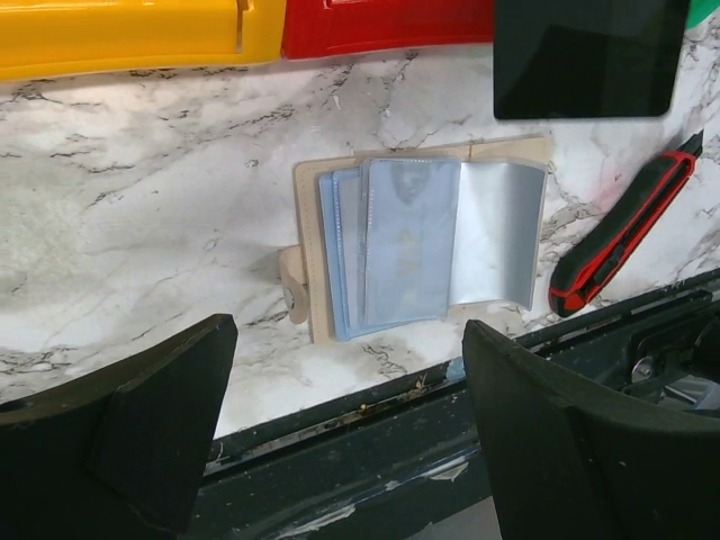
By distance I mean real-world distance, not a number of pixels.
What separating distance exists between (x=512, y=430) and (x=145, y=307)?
0.180m

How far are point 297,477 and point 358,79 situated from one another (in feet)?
0.803

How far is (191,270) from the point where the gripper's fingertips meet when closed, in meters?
0.103

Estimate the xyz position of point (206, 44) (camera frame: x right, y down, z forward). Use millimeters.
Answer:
(-54, -80, 152)

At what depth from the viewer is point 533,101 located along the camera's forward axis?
0.148 metres

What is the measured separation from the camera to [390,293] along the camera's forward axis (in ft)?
0.827

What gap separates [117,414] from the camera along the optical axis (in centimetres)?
8.0

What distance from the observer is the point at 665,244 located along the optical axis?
362mm

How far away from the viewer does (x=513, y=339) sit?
1.079 ft

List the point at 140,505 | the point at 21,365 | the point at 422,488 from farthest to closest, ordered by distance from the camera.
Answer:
the point at 422,488 > the point at 21,365 > the point at 140,505

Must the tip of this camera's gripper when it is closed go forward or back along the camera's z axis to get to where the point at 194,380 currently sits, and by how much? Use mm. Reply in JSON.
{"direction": "back", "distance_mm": 35}

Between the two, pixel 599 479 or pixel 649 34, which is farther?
pixel 649 34

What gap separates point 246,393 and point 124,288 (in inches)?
3.50

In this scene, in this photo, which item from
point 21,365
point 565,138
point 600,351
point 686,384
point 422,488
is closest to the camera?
point 21,365

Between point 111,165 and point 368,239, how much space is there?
0.407ft

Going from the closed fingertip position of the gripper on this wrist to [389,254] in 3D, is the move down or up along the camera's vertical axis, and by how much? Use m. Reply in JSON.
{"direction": "up", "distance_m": 0.030}

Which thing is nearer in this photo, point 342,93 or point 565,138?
point 342,93

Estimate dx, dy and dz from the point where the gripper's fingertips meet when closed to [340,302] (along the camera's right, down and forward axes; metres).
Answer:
(-0.006, -0.004, 0.097)

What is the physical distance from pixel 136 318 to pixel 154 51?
0.403 ft

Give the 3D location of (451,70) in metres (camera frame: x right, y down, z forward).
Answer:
(0.047, -0.109, 0.234)

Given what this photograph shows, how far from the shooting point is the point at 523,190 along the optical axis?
24.9 centimetres

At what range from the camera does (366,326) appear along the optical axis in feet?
0.840

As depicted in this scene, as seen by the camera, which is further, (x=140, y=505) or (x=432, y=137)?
(x=432, y=137)

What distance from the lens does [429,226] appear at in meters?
0.247

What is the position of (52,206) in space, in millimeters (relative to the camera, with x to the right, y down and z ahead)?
(-130, -29, 182)

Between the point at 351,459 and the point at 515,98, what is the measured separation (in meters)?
0.250

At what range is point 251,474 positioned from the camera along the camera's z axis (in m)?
0.274
